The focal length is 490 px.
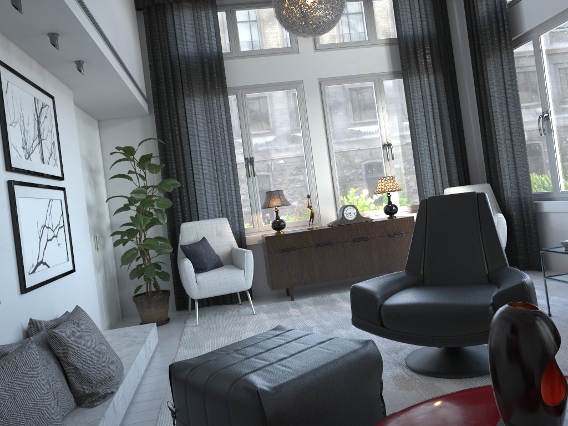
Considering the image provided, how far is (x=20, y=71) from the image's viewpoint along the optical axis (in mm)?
2584

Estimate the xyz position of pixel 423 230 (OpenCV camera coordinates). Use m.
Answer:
(0.80, 0.21, 2.82)

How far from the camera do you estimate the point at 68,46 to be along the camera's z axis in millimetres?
2682

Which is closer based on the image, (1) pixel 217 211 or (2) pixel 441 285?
(2) pixel 441 285

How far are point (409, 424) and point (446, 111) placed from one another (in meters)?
4.24

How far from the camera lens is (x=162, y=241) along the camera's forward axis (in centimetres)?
437

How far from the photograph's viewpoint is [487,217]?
8.74 ft

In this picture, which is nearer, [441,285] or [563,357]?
[563,357]

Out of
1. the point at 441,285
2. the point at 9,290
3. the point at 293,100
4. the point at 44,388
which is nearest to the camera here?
the point at 44,388

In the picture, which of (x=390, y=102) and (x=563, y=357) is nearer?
(x=563, y=357)

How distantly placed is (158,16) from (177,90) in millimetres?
742

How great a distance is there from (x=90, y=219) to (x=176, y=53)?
177cm

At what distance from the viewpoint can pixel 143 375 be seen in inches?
113

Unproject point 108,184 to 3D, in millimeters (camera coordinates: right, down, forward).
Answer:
(-1670, -84, 4675)

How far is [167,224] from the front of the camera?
182 inches

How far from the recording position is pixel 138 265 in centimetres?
429

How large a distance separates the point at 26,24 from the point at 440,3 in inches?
163

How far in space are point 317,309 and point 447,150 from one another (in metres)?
2.20

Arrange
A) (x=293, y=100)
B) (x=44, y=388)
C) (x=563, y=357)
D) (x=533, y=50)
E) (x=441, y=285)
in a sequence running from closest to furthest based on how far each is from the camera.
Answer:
(x=44, y=388)
(x=563, y=357)
(x=441, y=285)
(x=533, y=50)
(x=293, y=100)

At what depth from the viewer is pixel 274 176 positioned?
491 centimetres

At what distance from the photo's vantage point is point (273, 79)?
4.91 metres

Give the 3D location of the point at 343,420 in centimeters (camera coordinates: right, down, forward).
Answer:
(19, 73, 159)

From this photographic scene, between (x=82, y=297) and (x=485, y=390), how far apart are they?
2.58 metres
